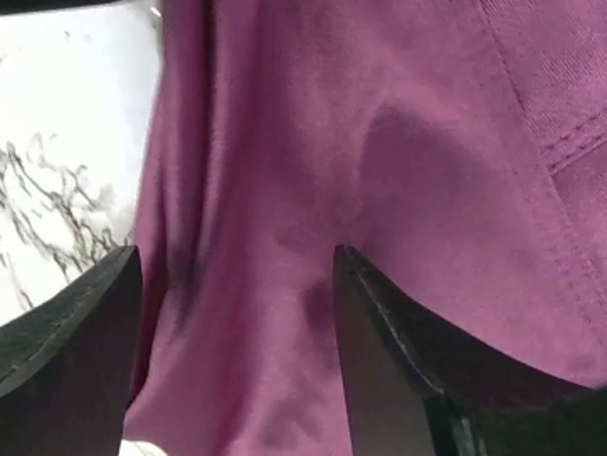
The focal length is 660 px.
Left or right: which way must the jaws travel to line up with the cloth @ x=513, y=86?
Right.
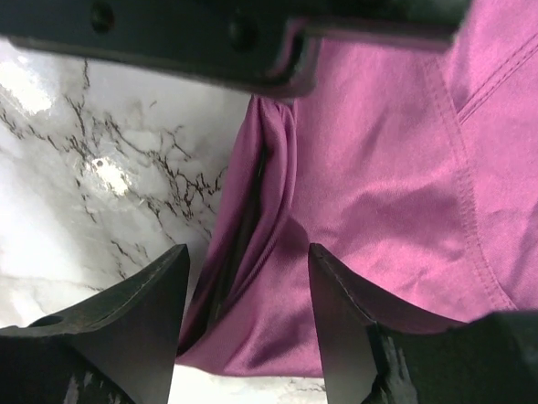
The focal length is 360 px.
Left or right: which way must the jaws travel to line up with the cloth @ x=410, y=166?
Right.
